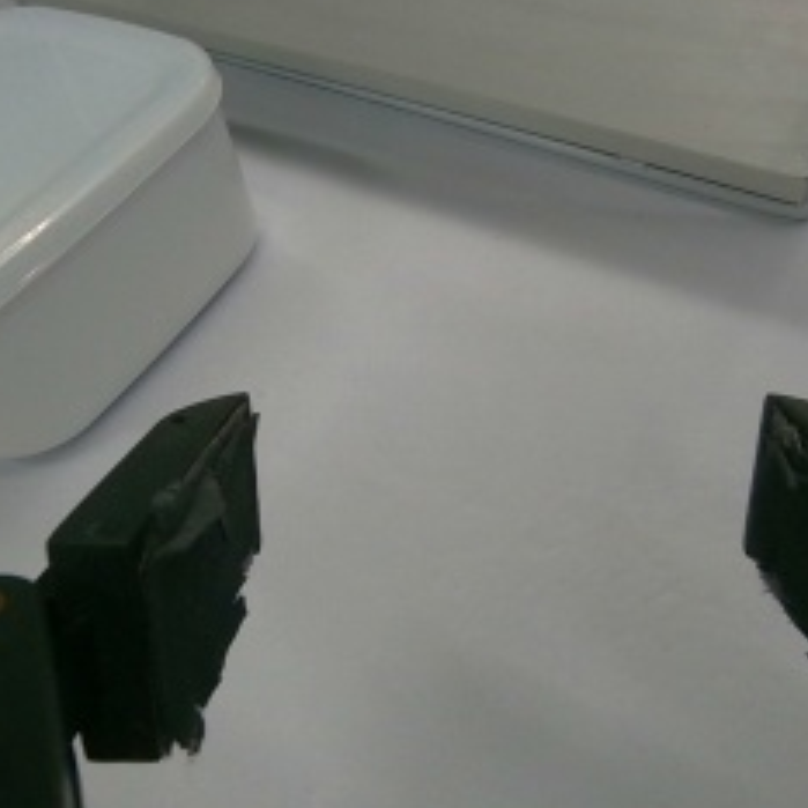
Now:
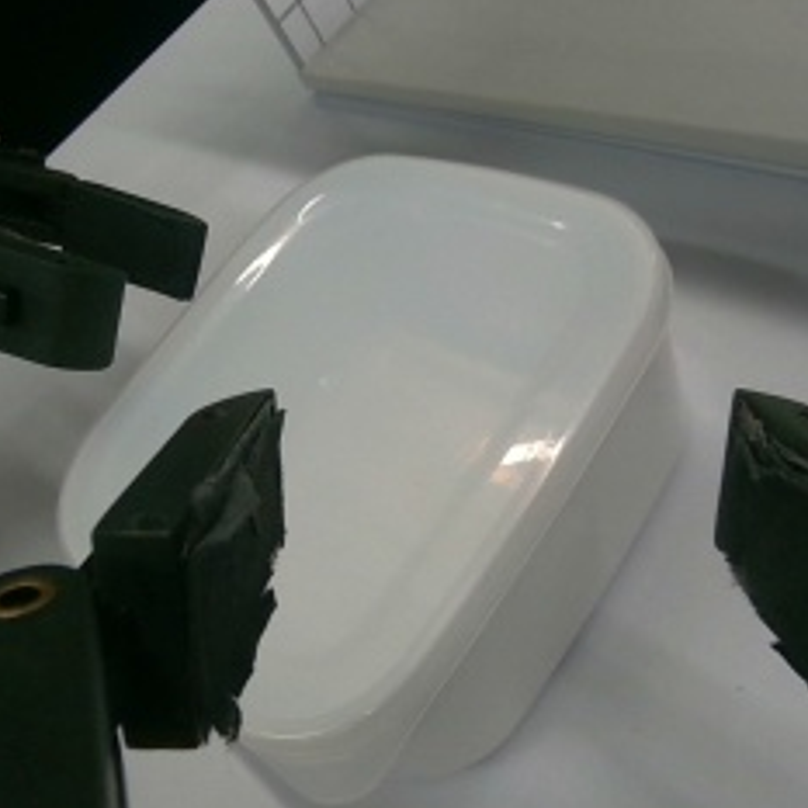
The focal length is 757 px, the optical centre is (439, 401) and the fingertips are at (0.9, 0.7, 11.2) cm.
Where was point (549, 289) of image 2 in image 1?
[133, 87]
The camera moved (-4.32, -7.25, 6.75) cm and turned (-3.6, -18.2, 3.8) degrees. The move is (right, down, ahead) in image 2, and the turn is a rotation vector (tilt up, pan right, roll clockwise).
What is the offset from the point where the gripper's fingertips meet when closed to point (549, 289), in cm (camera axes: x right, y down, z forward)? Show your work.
Same point in image 1: (133, 87)
Lens distortion: small
With the camera's turn undone = (133, 87) rotated by (3.6, 18.2, -3.8) degrees = (364, 68)
Shift in y = 68 - 289 = -221 px
Pixels from centre = 68 - 401 = -333 px
Depth = (focal length * move down - pixels from centre * move ahead) / shift = (757 * (-7.25) - (-333) * 6.75) / (-221) = (-5488.25 - (-2247.75)) / (-221) = -3240.5 / (-221) = 14.7 cm
Right of the camera = (x - centre x) * depth / focal length = (549 - 439) * 14.7 / 757 = 2.1 cm
Down from the camera = (y - centre y) * depth / focal length = (289 - 401) * 14.7 / 757 = -2.2 cm
Offset = (right, down, depth) - fingertips = (2.1, -2.2, 14.7) - (0.9, 0.7, 11.2) = (1.2, -2.9, 3.5) cm
Would the fingertips close on that exact spot? no
